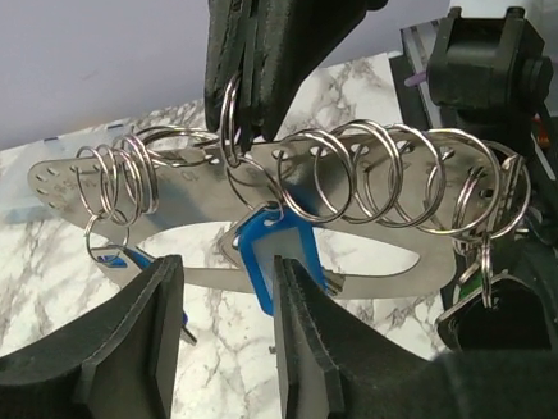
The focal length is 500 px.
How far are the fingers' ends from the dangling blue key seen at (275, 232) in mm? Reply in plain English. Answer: My estimate: 19 millimetres.
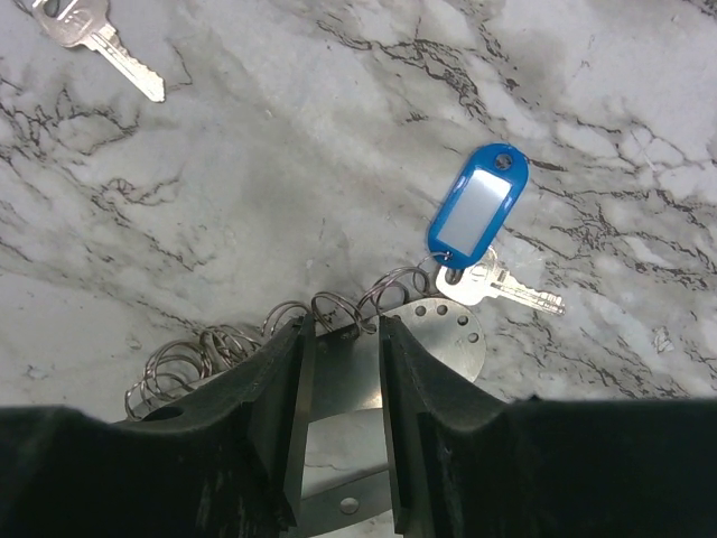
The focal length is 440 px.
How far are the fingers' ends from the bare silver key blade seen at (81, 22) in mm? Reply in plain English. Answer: My estimate: 145 millimetres.
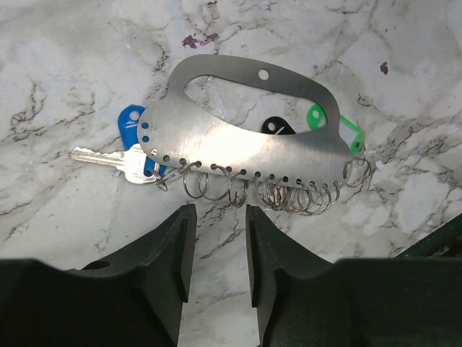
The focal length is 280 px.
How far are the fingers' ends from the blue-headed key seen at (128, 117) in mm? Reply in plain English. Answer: My estimate: 86 millimetres.
